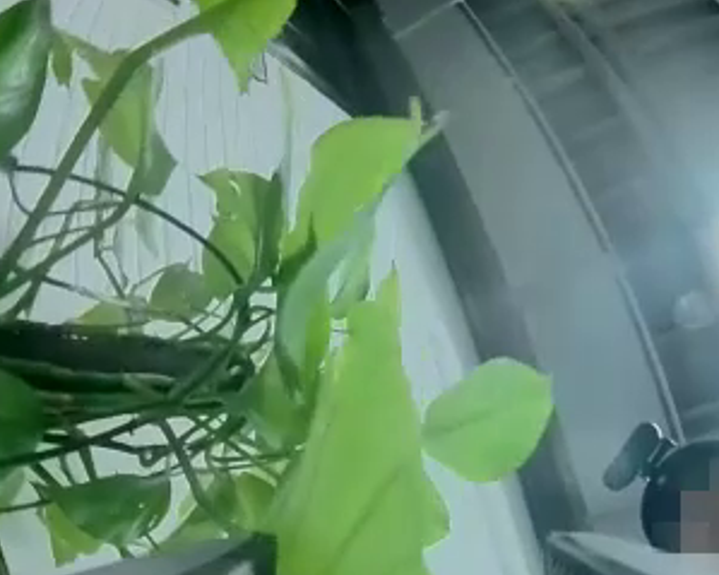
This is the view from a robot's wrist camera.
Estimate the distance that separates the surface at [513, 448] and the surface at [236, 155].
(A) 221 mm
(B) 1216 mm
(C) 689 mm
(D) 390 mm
B
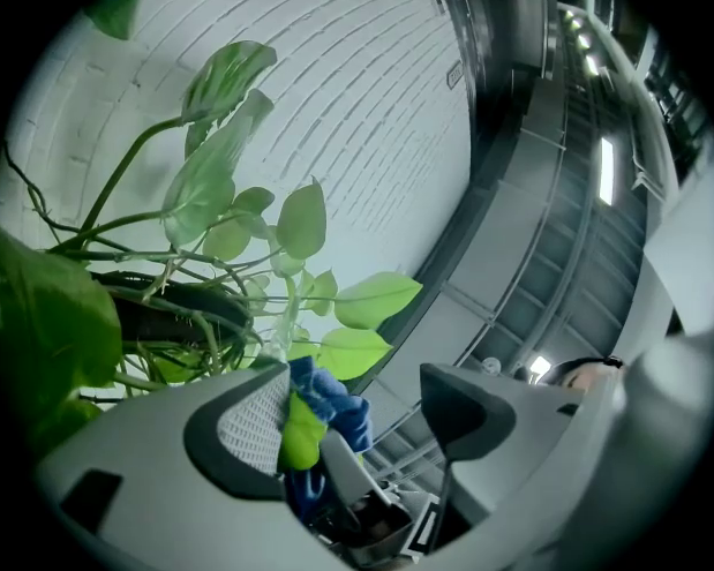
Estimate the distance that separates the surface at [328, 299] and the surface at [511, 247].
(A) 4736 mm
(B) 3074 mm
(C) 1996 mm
C
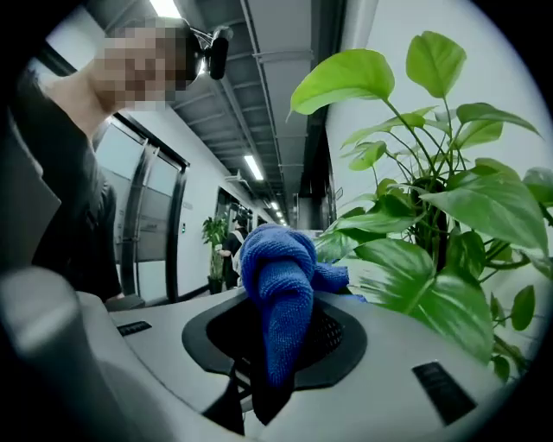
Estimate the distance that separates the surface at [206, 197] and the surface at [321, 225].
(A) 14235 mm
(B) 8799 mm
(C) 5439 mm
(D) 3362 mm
D
